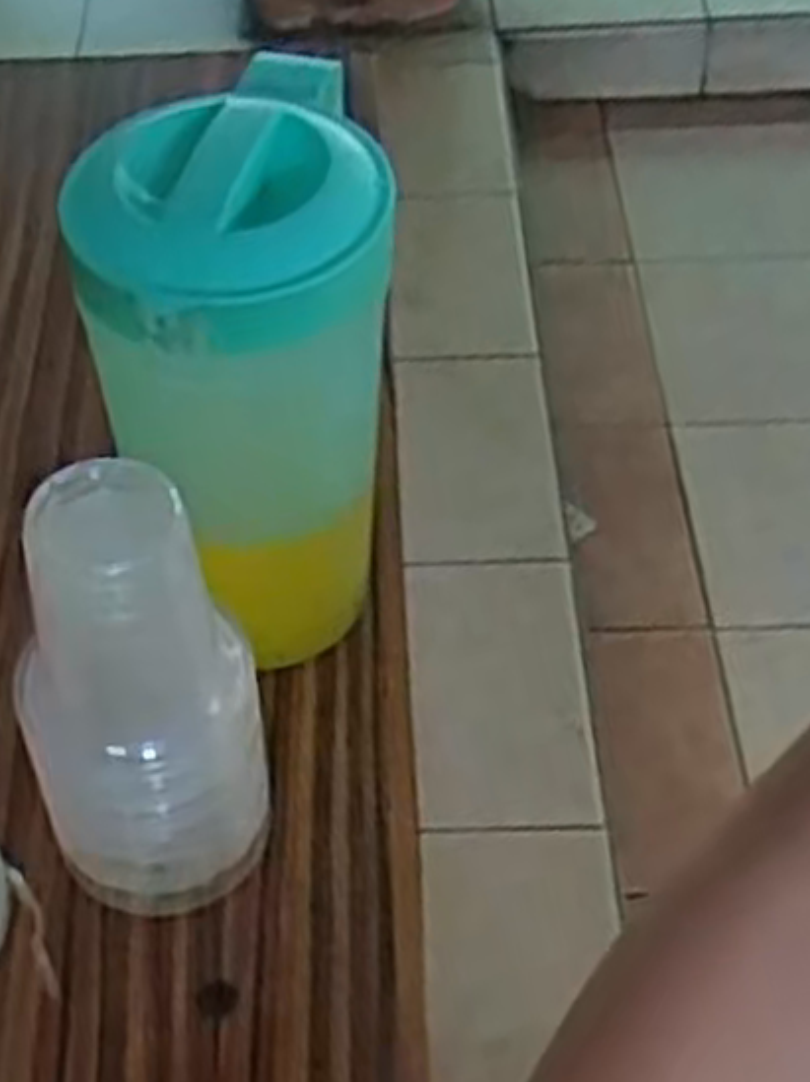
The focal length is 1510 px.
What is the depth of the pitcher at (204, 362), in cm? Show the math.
Edge pixels: (192, 97), (336, 645)
Physical size ≈ 23.4 cm
Size in pixels = √((336 − 192)² + (645 − 97)²) = 567 px
Distance from the camera = focal length × physical size / size in pixels = 1510 × 23.4 / 567 = 62.3 cm
